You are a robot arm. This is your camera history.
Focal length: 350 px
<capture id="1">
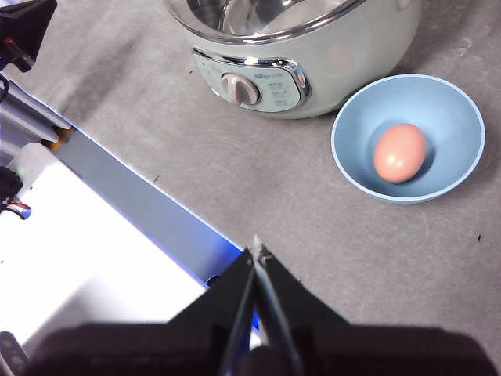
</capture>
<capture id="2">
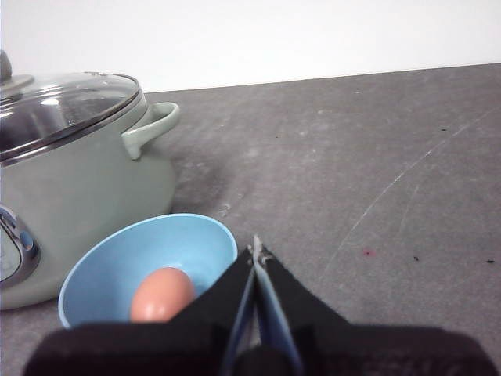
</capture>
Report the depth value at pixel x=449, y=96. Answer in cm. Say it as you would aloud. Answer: fifty-five centimetres
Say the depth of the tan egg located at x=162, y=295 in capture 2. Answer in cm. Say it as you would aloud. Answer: twenty-four centimetres
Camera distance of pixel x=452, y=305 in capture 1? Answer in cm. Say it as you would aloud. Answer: twenty-nine centimetres
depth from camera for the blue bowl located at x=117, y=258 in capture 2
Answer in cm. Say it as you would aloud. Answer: twenty-eight centimetres
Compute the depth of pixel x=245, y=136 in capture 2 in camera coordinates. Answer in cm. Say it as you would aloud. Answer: fifty-five centimetres
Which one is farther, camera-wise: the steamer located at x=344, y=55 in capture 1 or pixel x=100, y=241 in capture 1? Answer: pixel x=100, y=241 in capture 1
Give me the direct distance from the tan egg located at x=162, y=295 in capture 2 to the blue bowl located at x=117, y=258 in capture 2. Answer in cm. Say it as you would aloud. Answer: six centimetres
